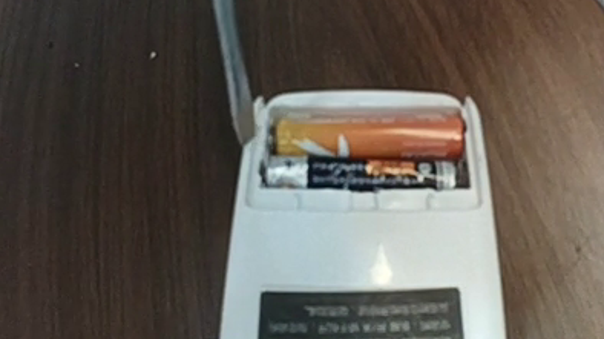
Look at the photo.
the orange battery near x=396, y=134 longest dimension: 43 millimetres.
est. distance the dark battery near x=359, y=175 to the orange battery near x=396, y=134: 13 millimetres.
